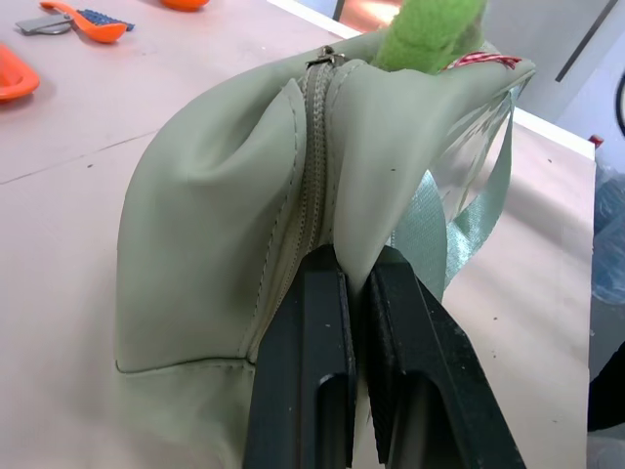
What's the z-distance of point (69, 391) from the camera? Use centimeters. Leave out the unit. 17.1
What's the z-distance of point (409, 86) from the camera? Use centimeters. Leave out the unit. 8.8
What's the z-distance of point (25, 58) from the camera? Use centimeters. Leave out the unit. 36.1
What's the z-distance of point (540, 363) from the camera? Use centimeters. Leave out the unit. 26.1
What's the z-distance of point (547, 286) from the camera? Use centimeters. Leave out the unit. 32.7
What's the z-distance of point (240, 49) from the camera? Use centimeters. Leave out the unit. 52.8
